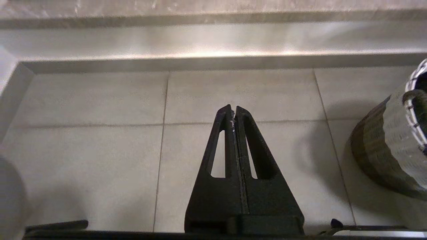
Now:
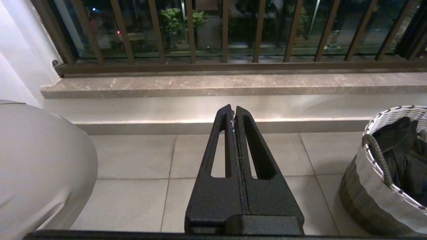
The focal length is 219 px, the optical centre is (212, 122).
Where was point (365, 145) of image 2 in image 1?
[408, 101]
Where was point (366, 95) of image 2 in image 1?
[410, 21]
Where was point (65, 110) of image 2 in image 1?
[27, 44]
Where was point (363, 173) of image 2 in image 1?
[392, 132]
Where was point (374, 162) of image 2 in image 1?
[416, 125]
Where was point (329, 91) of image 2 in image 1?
[363, 17]
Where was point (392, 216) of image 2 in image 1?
[415, 181]
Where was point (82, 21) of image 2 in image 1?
out of view
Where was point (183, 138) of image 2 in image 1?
[178, 76]
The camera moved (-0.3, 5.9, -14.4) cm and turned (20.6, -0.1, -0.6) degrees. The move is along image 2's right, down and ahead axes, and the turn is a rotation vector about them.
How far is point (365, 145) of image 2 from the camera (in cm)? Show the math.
Same point in image 1: (408, 101)
Lens distortion: too large to triangulate
Depth: about 57.6 cm
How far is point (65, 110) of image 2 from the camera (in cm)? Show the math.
Same point in image 1: (27, 44)
Lens distortion: small
Corrected for the turn = (27, 44) rotated by (-20.6, 0.1, 0.6) degrees = (39, 124)
Shift in x = 39 - 65 = -26 px
Pixels from centre = 39 - 212 = -173 px
Depth = (focal length * move right - pixels from centre * move ahead) / shift = (219 * (-0.3) - (-173) * (-14.4)) / (-26) = (-65.7 - 2491.2) / (-26) = -2556.9 / (-26) = 98.3 cm
